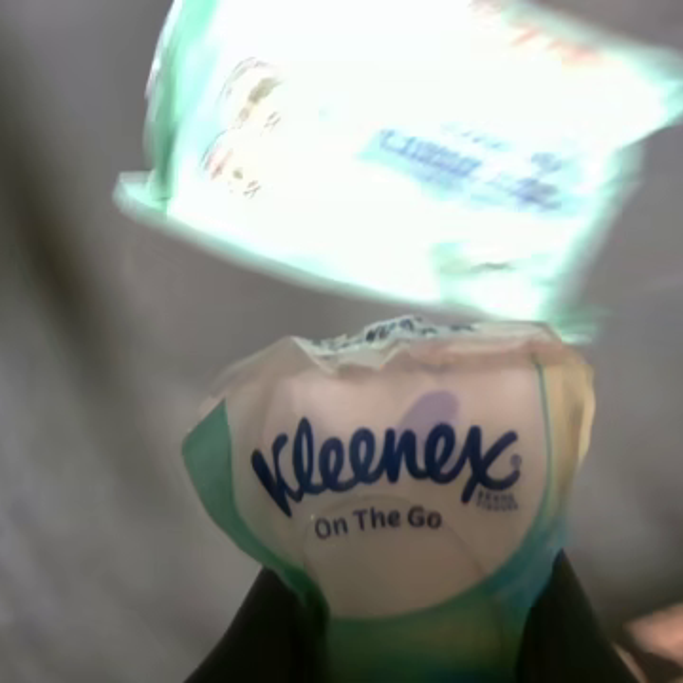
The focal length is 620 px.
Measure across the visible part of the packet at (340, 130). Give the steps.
True size: about 13.7 cm
Edge pixels: (150, 97), (632, 182)
Size in pixels = sqrt((632 - 150)^2 + (182 - 97)^2) = 489 px
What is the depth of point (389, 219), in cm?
15.2
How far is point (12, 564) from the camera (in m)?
0.18
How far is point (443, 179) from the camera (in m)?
0.15
